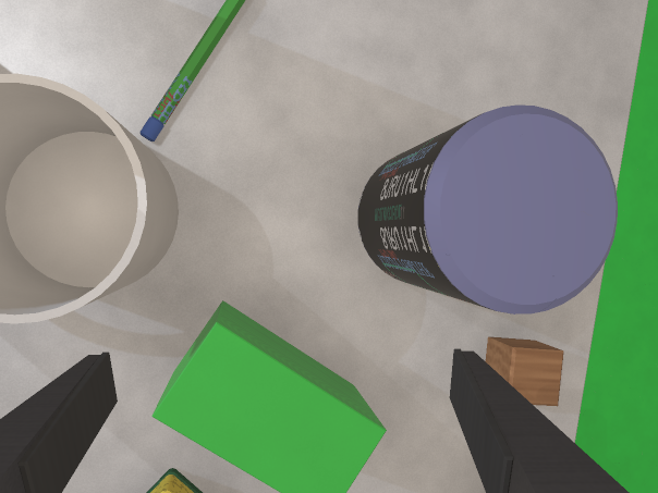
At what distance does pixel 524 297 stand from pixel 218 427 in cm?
12.8

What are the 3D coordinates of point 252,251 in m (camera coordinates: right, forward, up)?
(-0.041, 0.268, -0.003)

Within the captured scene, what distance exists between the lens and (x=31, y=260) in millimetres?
246

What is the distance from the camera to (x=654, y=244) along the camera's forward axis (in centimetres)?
106.9

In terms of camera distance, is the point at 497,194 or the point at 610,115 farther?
the point at 610,115

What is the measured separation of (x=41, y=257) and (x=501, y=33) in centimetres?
27.4

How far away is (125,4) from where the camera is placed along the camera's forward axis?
0.832 feet

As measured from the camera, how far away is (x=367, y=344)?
0.280 meters

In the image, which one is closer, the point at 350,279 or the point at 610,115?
the point at 350,279

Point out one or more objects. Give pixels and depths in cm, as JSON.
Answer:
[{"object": "pencil", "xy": [196, 61], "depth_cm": 25.3}, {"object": "block", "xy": [270, 410], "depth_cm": 20.7}, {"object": "cube", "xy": [527, 368], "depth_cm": 26.4}, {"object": "can", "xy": [495, 211], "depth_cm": 17.2}, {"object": "mug", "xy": [62, 201], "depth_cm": 24.8}]

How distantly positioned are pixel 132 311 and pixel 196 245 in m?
0.047

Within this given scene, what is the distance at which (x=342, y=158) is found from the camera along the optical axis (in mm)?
274

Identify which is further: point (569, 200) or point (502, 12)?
point (502, 12)

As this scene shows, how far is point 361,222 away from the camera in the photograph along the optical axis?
0.867 ft

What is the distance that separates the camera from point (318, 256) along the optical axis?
274 millimetres

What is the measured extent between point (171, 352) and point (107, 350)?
3.2 centimetres

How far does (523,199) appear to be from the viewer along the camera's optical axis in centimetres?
17.4

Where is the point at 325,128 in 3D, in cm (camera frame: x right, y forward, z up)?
(-0.2, 27.2, 6.4)
